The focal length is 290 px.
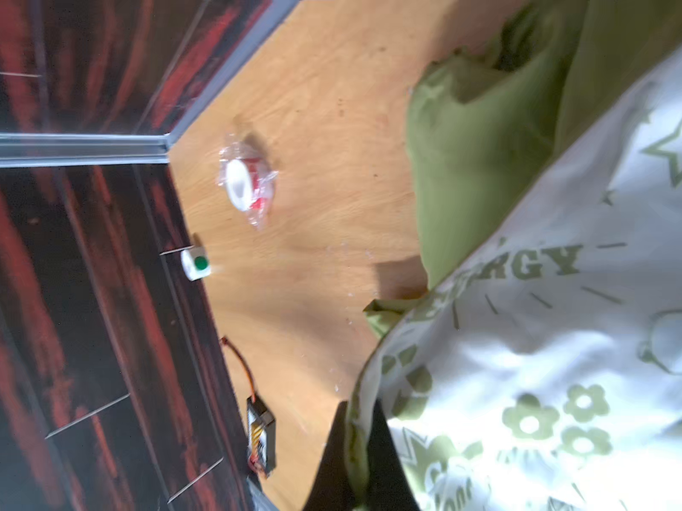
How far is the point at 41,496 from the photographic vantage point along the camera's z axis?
0.49m

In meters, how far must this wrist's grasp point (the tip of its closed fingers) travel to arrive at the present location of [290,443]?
0.47

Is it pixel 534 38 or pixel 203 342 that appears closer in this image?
pixel 534 38

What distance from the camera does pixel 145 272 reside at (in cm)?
59.5

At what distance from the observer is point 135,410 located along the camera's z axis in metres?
0.57

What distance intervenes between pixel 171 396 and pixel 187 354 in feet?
0.26

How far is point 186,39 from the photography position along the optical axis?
1.026 ft

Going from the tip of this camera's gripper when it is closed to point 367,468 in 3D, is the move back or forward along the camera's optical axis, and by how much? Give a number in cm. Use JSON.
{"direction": "back", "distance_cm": 3.1}

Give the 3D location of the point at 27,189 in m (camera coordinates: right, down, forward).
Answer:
(-0.506, -0.101, 0.493)

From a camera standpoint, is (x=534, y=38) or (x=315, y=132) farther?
(x=315, y=132)

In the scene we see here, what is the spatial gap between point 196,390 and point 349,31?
69.6 cm

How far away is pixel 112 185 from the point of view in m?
0.57

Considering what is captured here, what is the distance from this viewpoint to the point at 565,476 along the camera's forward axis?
0.12 m

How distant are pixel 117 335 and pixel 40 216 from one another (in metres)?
0.22

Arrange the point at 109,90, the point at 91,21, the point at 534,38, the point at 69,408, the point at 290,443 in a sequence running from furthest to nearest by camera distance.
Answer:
the point at 69,408
the point at 290,443
the point at 109,90
the point at 91,21
the point at 534,38

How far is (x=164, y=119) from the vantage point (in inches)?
19.90

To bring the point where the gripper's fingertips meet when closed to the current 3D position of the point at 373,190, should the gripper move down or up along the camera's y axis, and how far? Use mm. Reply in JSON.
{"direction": "up", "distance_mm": 99}

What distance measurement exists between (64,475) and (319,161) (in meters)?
0.66

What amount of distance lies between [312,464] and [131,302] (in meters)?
0.44

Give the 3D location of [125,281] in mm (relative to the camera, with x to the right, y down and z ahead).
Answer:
(-410, 47, 574)

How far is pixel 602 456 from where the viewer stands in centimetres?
11.5

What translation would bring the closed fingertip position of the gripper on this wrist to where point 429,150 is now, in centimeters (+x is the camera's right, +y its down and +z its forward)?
(4.5, -10.5, 6.3)

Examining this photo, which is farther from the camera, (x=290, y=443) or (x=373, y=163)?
(x=290, y=443)

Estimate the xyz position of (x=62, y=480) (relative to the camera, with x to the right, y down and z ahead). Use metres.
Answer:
(-0.462, 0.350, 0.508)

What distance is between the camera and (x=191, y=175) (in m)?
0.50

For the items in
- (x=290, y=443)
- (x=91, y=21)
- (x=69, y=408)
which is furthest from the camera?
(x=69, y=408)

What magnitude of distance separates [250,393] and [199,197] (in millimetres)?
344
